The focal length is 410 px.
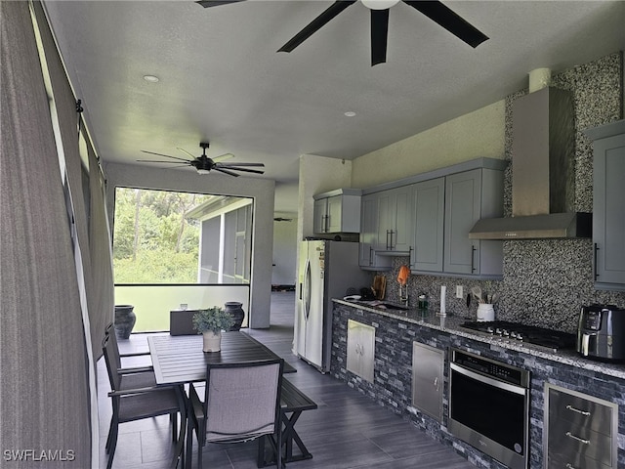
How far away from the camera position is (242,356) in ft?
10.5

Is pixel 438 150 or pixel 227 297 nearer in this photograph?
pixel 438 150

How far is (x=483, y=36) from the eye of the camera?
224 cm

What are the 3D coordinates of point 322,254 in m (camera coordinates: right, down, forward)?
(0.14, 0.27, 5.49)

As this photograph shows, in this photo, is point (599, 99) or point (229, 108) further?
point (229, 108)

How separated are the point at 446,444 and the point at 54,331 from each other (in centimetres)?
314

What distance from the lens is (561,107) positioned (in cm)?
322

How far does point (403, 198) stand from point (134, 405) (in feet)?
11.1

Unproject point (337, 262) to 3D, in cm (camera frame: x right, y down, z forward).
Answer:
(34, 38, 551)

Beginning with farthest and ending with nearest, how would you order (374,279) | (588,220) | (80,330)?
(374,279) > (588,220) > (80,330)

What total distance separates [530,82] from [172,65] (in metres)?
2.98

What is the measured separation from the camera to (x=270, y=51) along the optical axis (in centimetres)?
312

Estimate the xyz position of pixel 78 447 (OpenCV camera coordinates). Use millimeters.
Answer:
(-1067, 974, 1855)

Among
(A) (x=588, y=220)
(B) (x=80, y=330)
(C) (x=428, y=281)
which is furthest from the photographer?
(C) (x=428, y=281)

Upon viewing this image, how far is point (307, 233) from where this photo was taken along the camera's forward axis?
643 centimetres

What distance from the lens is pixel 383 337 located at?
4348 mm

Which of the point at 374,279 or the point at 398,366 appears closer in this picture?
the point at 398,366

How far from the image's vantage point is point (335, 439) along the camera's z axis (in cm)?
349

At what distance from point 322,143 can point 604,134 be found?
357cm

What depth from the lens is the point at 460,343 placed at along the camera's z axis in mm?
3352

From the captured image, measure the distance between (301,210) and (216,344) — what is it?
11.0 ft

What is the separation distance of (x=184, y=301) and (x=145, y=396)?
5001 millimetres

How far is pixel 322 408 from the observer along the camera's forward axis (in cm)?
417
